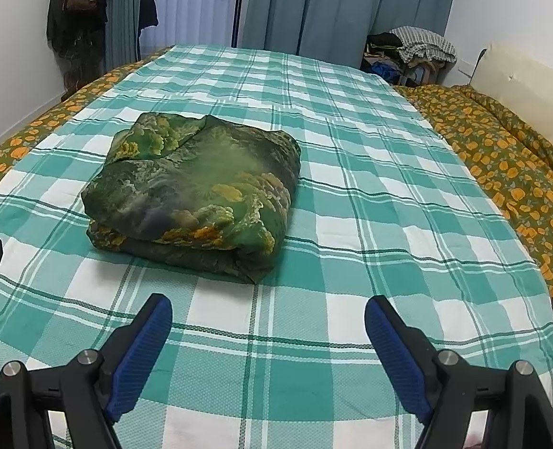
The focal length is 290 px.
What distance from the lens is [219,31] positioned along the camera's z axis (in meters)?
2.685

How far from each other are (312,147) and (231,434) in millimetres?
630

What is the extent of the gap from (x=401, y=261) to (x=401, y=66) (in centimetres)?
221.8

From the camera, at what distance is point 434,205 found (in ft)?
1.986

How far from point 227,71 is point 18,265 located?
113.7 centimetres

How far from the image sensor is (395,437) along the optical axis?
0.790 feet

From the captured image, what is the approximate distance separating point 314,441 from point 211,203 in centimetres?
28.3

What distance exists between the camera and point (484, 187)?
2.474ft

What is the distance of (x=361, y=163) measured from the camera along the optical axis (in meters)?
0.682

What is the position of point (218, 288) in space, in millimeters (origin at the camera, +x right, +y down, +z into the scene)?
(-73, 80, 357)

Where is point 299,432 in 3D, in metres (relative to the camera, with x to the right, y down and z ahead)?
(0.024, 0.210, 0.241)

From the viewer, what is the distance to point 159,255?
0.360m

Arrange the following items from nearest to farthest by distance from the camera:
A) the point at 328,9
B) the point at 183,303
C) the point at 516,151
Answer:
the point at 183,303
the point at 516,151
the point at 328,9

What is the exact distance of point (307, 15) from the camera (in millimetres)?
2169

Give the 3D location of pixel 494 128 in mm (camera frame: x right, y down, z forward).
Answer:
(914, -391, 925)

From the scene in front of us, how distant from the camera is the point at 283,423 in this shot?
0.247 m

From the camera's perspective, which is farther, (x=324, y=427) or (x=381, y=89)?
(x=381, y=89)

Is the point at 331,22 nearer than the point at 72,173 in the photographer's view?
No

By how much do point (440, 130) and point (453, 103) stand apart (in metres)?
0.304

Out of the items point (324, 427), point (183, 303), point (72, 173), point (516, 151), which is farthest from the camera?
point (516, 151)

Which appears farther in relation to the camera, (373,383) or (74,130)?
(74,130)

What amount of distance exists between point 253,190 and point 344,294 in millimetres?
184

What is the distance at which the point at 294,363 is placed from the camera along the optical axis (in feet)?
0.986
